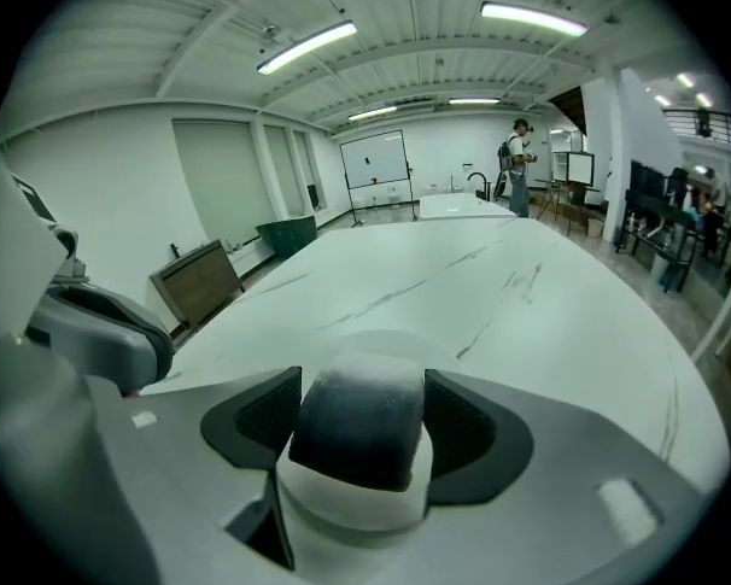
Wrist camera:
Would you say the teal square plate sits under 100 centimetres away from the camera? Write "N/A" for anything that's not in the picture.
N/A
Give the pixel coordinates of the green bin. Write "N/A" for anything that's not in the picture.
(282, 235)
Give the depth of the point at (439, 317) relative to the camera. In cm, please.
about 20.9 centimetres
